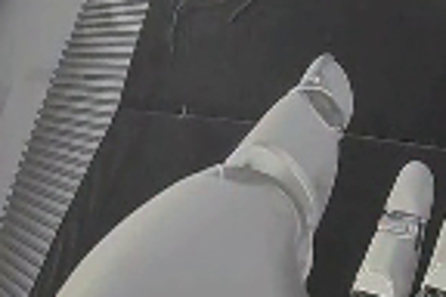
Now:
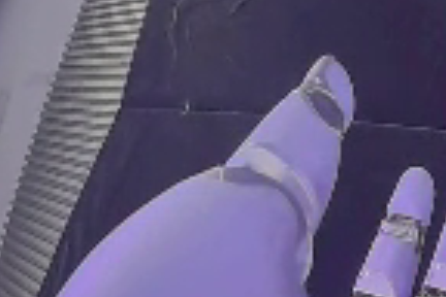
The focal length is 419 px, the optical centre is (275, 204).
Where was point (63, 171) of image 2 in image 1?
[59, 168]
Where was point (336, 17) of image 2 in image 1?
[333, 27]
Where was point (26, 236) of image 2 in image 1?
[22, 232]
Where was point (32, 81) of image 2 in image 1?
[32, 77]
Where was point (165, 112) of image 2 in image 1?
[162, 116]
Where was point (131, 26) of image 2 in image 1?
[131, 27]
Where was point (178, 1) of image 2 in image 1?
[178, 5]
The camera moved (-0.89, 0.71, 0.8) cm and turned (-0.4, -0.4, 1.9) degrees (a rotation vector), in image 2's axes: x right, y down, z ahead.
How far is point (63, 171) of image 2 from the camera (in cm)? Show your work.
In image 1: (59, 168)
Lens distortion: too large to triangulate
Depth ≈ 136.3 cm
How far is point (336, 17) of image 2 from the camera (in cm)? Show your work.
In image 1: (333, 27)
Lens distortion: too large to triangulate
Depth ≈ 86.3 cm
